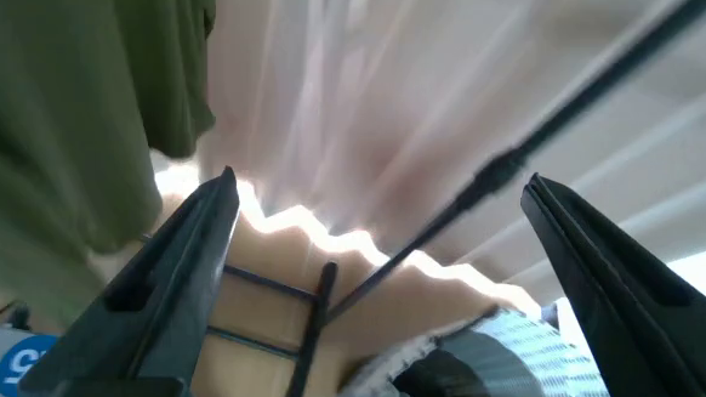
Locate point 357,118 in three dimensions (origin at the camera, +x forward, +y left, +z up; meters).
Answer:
(0.752, -0.009, 0.152)

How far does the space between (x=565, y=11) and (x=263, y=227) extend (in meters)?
0.80

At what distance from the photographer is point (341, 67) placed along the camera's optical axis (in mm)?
645

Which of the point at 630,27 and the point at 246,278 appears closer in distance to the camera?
the point at 630,27

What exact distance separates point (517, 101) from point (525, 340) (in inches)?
18.50

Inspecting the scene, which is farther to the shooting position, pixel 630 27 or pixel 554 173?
pixel 554 173

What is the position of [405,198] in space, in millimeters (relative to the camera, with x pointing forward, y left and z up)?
(969, -131, 0)

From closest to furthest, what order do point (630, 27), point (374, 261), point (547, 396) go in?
point (630, 27) → point (547, 396) → point (374, 261)

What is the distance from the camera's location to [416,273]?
1.19 meters

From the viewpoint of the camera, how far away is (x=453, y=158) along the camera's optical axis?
842 mm

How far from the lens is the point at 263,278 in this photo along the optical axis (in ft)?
3.19

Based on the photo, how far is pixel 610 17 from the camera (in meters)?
0.53

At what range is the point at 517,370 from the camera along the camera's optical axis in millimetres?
862

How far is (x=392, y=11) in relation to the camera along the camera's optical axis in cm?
54.8

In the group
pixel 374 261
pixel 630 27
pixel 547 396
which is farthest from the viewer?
pixel 374 261

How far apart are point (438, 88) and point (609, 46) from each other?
0.826 ft

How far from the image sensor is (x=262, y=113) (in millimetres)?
775

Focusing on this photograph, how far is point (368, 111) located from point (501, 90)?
0.767ft

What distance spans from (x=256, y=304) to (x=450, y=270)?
599 mm

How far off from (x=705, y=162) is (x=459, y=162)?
17.36 inches

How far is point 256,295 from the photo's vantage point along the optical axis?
0.96 meters

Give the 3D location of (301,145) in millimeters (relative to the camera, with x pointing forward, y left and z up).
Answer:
(839, 108, 113)
